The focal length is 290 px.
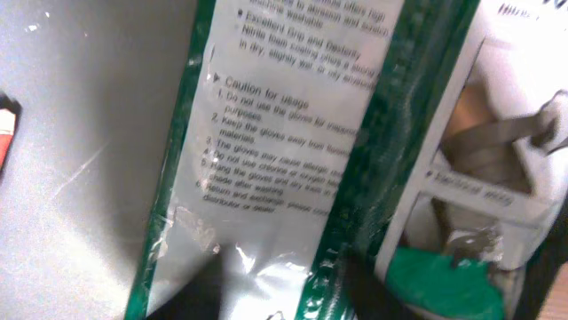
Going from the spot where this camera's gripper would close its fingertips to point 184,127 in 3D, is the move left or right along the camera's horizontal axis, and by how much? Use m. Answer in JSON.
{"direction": "left", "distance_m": 0.027}

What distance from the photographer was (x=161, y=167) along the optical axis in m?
0.084

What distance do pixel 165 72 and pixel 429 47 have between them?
7.4 centimetres

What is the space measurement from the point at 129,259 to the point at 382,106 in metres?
0.090

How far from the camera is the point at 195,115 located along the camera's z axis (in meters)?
0.079

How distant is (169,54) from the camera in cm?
7.8

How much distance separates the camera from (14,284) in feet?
0.285

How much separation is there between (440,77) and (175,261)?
0.310 feet

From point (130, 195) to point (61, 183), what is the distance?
20mm

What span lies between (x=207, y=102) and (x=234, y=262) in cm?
4.8

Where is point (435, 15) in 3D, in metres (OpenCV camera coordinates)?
(0.042, -0.040, 0.080)

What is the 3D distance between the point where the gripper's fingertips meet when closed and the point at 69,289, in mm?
67

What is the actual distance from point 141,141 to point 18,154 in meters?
0.034

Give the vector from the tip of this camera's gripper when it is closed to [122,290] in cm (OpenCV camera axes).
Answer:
(-5.1, 0.7, -0.5)

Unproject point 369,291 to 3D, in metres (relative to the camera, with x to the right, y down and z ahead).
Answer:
(0.019, 0.030, 0.065)

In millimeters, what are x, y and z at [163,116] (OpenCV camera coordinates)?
(-35, -12, 81)

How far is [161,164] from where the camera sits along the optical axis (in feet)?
0.274

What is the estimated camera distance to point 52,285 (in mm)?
88

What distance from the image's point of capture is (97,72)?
79mm

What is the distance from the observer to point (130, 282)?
9.0 centimetres

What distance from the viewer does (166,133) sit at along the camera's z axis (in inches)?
3.23
